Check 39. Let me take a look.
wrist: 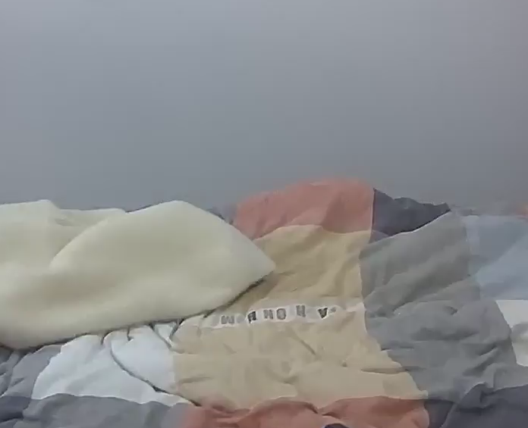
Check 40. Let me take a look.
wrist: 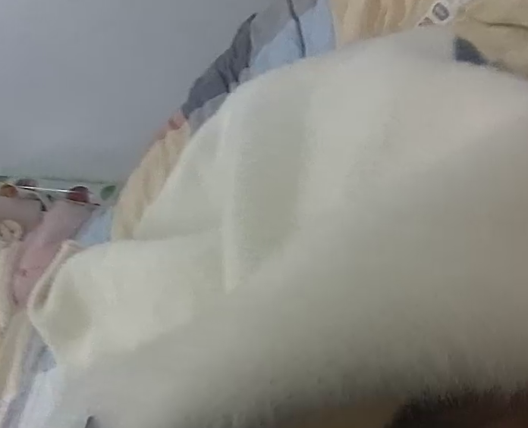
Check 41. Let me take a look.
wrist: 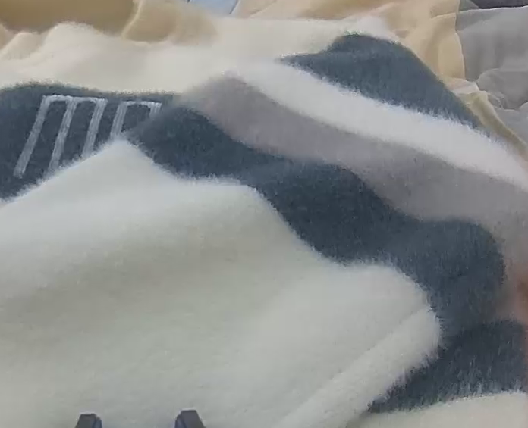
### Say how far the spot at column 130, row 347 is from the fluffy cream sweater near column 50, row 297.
0.03 m

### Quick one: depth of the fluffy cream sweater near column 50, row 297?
0.16 m

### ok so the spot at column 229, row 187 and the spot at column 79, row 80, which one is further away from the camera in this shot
the spot at column 79, row 80

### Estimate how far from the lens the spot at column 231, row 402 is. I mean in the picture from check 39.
0.47 m

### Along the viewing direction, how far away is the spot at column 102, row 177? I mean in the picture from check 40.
2.08 m

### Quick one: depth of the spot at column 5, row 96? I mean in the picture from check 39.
1.82 m

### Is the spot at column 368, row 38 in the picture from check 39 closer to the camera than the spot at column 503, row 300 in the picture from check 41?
no

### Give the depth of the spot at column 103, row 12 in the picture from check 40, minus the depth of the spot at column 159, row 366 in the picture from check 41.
1.49 m

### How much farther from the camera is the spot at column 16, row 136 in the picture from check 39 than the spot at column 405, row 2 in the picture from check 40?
1.43 m

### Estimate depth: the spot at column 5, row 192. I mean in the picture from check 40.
2.06 m

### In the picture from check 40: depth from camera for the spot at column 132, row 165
2.04 m

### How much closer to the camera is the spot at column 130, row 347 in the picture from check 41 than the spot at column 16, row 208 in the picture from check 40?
1.92 m

